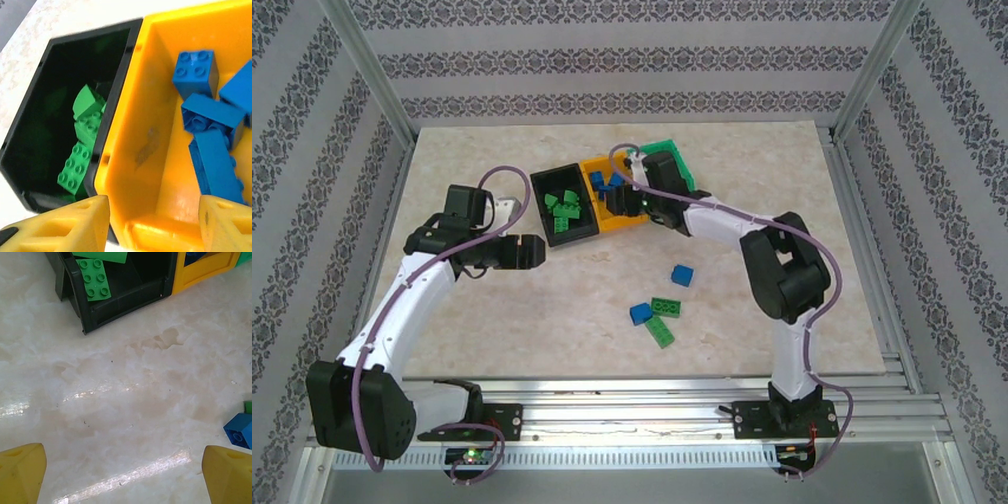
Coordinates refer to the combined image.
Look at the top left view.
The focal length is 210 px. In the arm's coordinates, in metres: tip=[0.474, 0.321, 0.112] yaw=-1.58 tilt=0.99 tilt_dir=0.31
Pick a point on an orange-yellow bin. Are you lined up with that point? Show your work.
Orange-yellow bin: at (158, 124)
Going straight down, the gripper lands at: (186, 213)
Error right in the image ≈ -0.023 m
Error up in the image ≈ 0.073 m
Image right, in the arm's axes = (cos(yaw), sin(yaw)) = (cos(-1.58), sin(-1.58)) = (-0.009, -1.000)
Image up, in the arm's axes = (-sin(yaw), cos(yaw)) = (1.000, -0.009)
Move = error right × image right + error up × image up = -0.023 × (-0.009, -1.000) + 0.073 × (1.000, -0.009) = (0.073, 0.022) m
Target = tip + move = (0.474, 0.321) + (0.073, 0.022) = (0.547, 0.343) m
Distance to move = √(0.073² + 0.022²) = 0.076 m
Lined up (within 0.02 m)? 0.076 ≥ 0.02, so no
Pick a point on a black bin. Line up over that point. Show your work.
Black bin: at (51, 87)
Going straight down, the gripper lands at: (186, 213)
Error right in the image ≈ -0.133 m
Error up in the image ≈ 0.128 m
Image right, in the arm's axes = (cos(yaw), sin(yaw)) = (cos(-1.58), sin(-1.58)) = (-0.009, -1.000)
Image up, in the arm's axes = (-sin(yaw), cos(yaw)) = (1.000, -0.009)
Move = error right × image right + error up × image up = -0.133 × (-0.009, -1.000) + 0.128 × (1.000, -0.009) = (0.129, 0.132) m
Target = tip + move = (0.474, 0.321) + (0.129, 0.132) = (0.603, 0.453) m
Distance to move = √(0.129² + 0.132²) = 0.185 m
Lined up already (within 0.02 m)? 0.185 ≥ 0.02, so no
